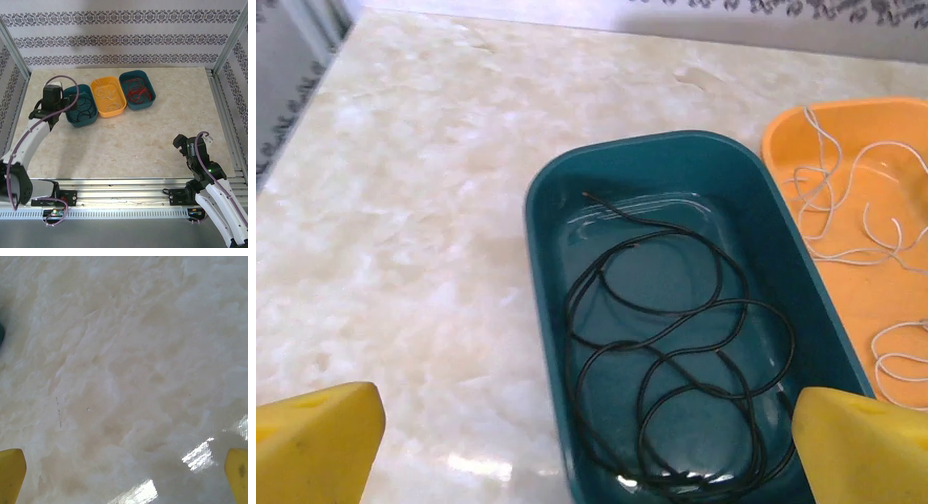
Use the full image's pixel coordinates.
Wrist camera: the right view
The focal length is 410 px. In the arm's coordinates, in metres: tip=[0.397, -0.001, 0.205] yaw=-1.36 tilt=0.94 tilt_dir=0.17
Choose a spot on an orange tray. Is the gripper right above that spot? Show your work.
Orange tray: pixel (845, 105)
Where the gripper would land: (574, 441)
Gap right in the picture: about 0.197 m
Gap up in the picture: about 0.227 m
Picture right, in the arm's axes = (cos(yaw), sin(yaw)) = (cos(-1.36), sin(-1.36)) = (0.209, -0.978)
Picture up, in the arm's axes = (-sin(yaw), cos(yaw)) = (0.978, 0.209)
Move = gap right * picture right + gap up * picture up = 0.197 * (0.209, -0.978) + 0.227 * (0.978, 0.209) = (0.263, -0.145) m
Goal = tip + move = (0.397, -0.001) + (0.263, -0.145) = (0.660, -0.146) m
Distance to move = sqrt(0.263^2 + (-0.145)^2) = 0.300 m
Lined up (within 0.02 m)? 0.300 >= 0.02, so no
